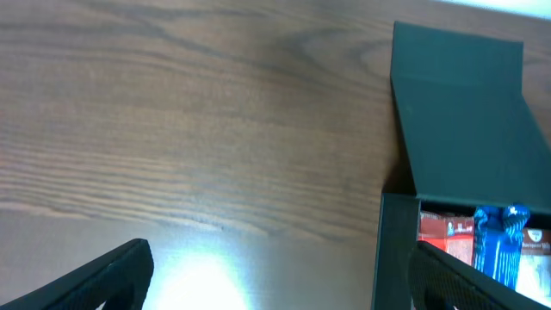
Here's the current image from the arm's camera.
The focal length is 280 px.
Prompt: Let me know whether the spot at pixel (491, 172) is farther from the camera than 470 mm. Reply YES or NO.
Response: NO.

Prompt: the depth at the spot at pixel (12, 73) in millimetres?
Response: Around 340 mm.

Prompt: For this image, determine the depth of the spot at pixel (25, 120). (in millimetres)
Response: Around 338 mm.

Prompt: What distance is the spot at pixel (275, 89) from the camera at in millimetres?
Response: Around 372 mm.

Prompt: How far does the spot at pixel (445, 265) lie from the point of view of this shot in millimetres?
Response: Around 75 mm.

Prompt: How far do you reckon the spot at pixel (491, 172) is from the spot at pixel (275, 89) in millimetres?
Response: Around 278 mm.

